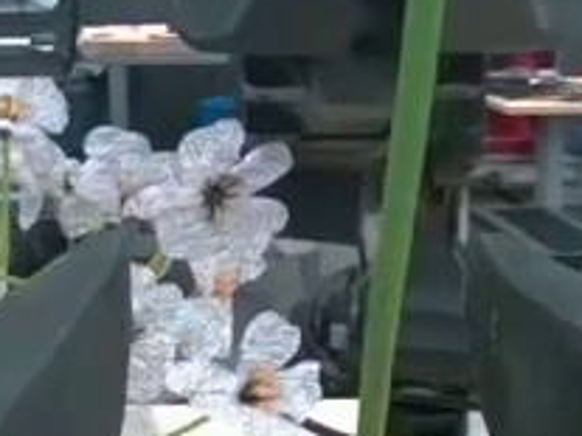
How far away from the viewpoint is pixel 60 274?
9.1cm

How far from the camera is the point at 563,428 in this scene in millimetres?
86

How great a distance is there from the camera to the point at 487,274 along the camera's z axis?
0.101 meters

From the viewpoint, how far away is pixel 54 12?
0.175m

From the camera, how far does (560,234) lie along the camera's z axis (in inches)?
91.29

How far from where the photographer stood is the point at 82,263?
0.095 meters

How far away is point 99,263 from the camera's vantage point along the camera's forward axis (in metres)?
0.095

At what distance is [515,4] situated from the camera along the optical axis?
148 millimetres
